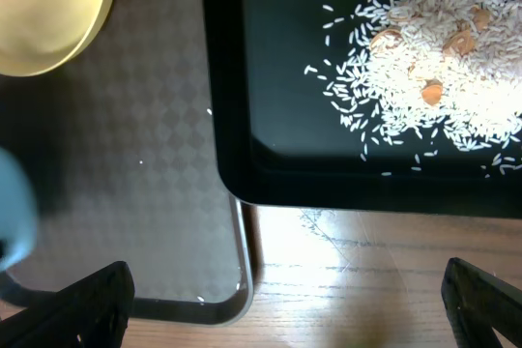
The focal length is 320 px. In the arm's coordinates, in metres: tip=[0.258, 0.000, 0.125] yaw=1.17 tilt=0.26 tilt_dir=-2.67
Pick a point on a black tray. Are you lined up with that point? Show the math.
Black tray: at (289, 162)
Going straight down, the gripper lands at: (321, 173)
Error right in the image ≈ -0.023 m
Error up in the image ≈ 0.006 m
Image right, in the arm's axes = (cos(yaw), sin(yaw)) = (cos(1.17), sin(1.17)) = (0.390, 0.921)
Image up, in the arm's axes = (-sin(yaw), cos(yaw)) = (-0.921, 0.390)
Move = error right × image right + error up × image up = -0.023 × (0.390, 0.921) + 0.006 × (-0.921, 0.390) = (-0.014, -0.019) m
New position = tip + move = (0.258, 0.000) + (-0.014, -0.019) = (0.244, -0.019) m
Length of the move = √((-0.014)² + (-0.019)²) = 0.024 m
Lined up (within 0.02 m)? 0.024 ≥ 0.02, so no
